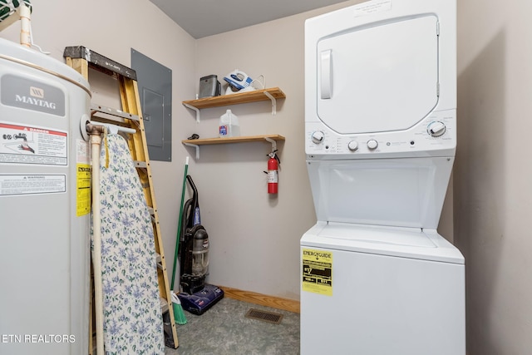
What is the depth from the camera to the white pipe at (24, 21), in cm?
87.3
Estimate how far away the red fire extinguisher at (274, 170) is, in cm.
203.5
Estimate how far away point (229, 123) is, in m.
2.174
